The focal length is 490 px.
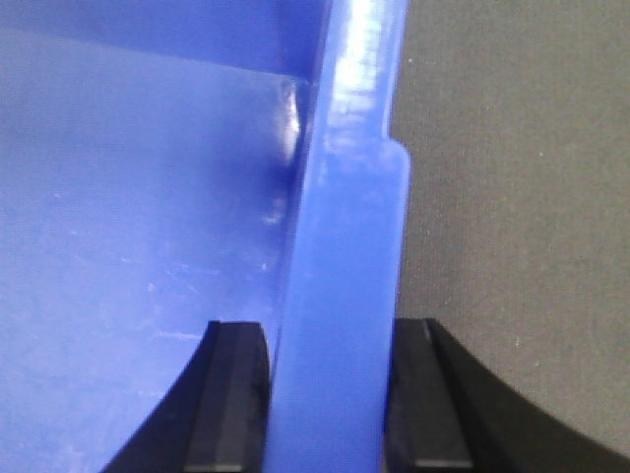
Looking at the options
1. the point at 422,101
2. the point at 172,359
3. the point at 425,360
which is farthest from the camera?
the point at 422,101

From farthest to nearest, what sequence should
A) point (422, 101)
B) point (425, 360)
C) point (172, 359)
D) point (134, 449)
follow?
point (422, 101)
point (172, 359)
point (425, 360)
point (134, 449)

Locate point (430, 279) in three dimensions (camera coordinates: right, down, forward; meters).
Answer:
(0.071, 0.036, 0.298)

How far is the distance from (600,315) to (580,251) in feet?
0.135

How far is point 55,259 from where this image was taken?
0.261 m

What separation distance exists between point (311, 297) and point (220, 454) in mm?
32

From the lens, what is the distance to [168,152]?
273 mm

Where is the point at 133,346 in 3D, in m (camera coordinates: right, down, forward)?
(-0.094, 0.065, 0.256)

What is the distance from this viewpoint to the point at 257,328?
101 millimetres

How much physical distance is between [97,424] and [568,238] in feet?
0.970

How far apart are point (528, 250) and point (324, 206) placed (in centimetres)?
25.5

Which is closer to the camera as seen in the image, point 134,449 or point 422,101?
point 134,449

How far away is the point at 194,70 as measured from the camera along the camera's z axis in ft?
0.915

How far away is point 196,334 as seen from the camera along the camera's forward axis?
257mm

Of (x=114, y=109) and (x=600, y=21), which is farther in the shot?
(x=600, y=21)

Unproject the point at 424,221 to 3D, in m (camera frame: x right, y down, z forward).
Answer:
(0.069, 0.000, 0.303)

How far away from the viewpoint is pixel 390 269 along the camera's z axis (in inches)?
3.70

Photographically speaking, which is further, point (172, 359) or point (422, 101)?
point (422, 101)

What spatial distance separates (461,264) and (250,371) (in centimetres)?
23.2

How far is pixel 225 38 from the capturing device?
25.5 centimetres

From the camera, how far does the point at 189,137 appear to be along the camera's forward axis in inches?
10.82

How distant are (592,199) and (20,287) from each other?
0.346 metres

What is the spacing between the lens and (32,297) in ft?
0.849
